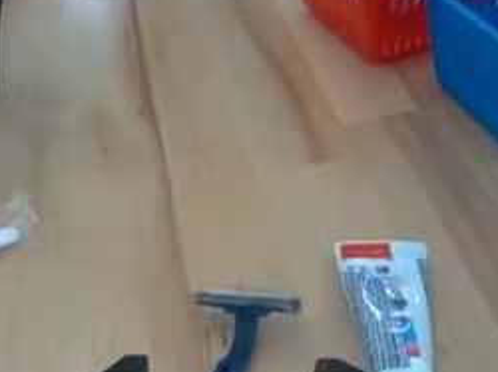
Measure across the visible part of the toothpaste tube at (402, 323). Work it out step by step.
Actual size ≈ 2.7 cm
Edges: (356, 327), (432, 322)
Size in the image = √((432 − 356)² + (327 − 322)²) = 76 px
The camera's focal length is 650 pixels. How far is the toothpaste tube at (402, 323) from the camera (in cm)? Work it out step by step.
Depth = focal length × actual size / size in the image = 650 × 2.7 / 76 = 23.1 cm
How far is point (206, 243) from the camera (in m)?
0.29
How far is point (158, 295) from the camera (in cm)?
27.8
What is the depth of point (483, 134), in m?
0.32
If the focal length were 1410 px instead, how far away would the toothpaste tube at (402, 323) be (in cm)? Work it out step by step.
Depth = focal length × actual size / size in the image = 1410 × 2.7 / 76 = 50.1 cm
